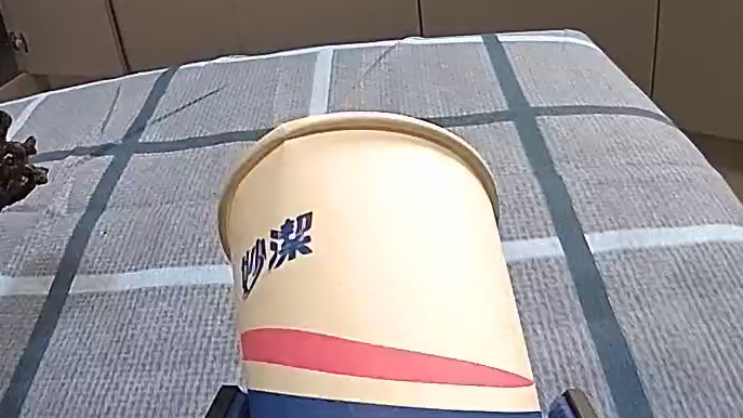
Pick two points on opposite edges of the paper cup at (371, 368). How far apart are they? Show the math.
Actual size ≈ 4.6 cm
Edges: (250, 393), (523, 338)
Size in pixels = √((523 − 250)² + (393 − 338)²) = 278 px
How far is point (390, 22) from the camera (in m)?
1.21
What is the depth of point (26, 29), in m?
1.64
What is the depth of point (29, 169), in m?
0.21
